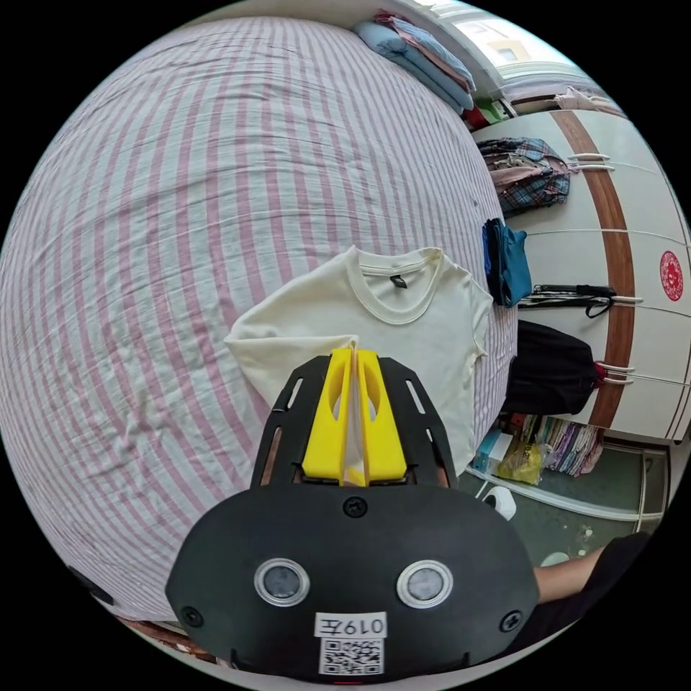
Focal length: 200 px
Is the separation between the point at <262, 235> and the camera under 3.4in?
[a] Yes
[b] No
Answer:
b
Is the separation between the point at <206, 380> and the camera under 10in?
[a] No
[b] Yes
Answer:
b
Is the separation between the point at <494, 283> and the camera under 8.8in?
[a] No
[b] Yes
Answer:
a
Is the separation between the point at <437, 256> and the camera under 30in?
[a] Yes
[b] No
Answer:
a
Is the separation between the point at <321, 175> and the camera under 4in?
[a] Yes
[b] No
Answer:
b
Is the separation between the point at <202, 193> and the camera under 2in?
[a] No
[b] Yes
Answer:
a
